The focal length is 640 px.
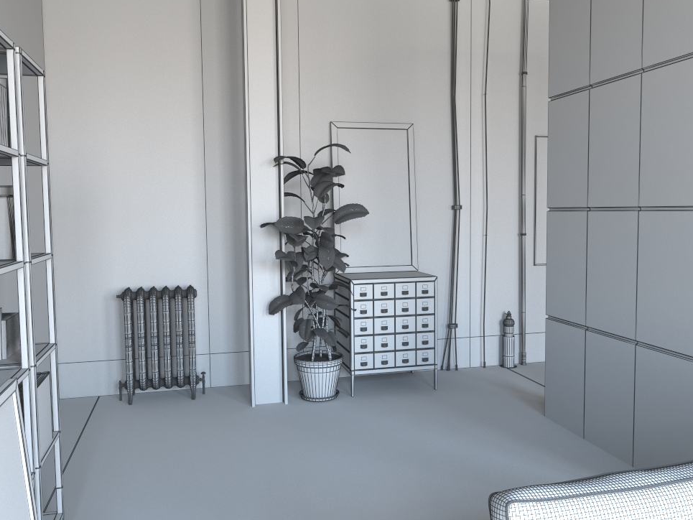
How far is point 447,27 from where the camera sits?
6186 millimetres

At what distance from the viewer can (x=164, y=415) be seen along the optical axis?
16.7ft

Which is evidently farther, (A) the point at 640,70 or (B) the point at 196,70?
(B) the point at 196,70

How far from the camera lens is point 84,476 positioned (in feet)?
12.9

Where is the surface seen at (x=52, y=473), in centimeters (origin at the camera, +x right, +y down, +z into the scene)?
(-183, 133, 398)

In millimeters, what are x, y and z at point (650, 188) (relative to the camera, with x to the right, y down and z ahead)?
(1791, -420, 3731)

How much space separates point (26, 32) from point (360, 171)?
9.66ft

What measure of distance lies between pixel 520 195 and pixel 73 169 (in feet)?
13.9

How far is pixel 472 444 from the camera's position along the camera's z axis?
14.4 feet

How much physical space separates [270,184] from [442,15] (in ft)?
8.27

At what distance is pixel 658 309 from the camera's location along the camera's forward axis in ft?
12.2

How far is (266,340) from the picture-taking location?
533 cm

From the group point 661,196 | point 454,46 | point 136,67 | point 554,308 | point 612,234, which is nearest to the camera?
point 661,196

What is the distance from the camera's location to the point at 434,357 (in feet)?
18.6

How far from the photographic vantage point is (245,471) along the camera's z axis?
3975 mm

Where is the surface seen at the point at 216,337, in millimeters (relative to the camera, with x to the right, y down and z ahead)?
(-1195, 710, 5869)

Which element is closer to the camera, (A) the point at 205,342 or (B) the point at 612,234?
(B) the point at 612,234

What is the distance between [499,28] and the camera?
20.7ft

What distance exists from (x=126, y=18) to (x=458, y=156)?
3.29m

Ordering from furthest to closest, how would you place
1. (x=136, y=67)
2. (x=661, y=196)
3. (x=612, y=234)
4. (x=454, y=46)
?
(x=454, y=46) → (x=136, y=67) → (x=612, y=234) → (x=661, y=196)

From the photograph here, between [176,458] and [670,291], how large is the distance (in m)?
3.22

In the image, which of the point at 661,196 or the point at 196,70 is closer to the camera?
the point at 661,196

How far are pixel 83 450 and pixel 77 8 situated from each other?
3603 millimetres
